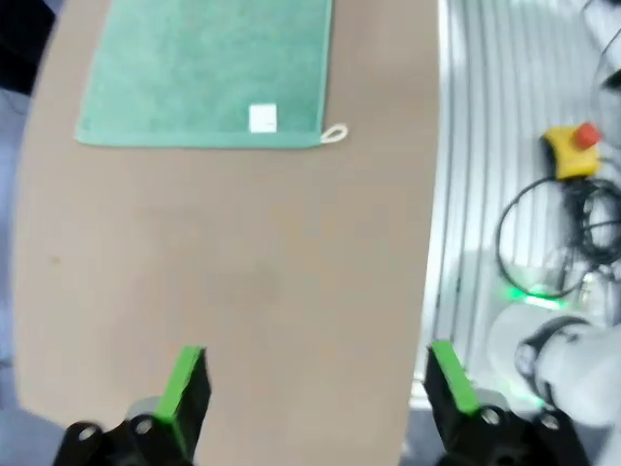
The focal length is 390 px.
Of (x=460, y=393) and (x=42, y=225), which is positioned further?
(x=42, y=225)

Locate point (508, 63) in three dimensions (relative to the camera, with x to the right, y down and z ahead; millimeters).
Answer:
(335, -293, 564)

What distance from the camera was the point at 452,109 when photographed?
565mm

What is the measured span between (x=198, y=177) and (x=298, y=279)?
0.17 metres

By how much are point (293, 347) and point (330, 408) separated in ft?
0.29

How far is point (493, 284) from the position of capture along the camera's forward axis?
550 millimetres

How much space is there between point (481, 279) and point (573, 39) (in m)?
0.50

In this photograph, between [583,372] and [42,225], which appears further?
[42,225]

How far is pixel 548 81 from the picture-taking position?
558 millimetres

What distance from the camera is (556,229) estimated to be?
548 millimetres

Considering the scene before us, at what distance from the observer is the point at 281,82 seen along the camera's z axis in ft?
1.48

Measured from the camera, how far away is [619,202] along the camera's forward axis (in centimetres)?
52.4

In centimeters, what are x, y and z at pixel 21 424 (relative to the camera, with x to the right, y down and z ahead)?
(-147.5, 94.9, 140.8)

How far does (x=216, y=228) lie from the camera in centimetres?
45.2

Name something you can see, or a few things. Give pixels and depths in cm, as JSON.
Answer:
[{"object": "blurred white arm link", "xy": [611, 358], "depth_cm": 27.9}]

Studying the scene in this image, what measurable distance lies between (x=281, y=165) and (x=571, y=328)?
1.319 ft

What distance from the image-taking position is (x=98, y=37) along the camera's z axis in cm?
47.7

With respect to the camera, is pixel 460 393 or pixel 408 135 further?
pixel 408 135
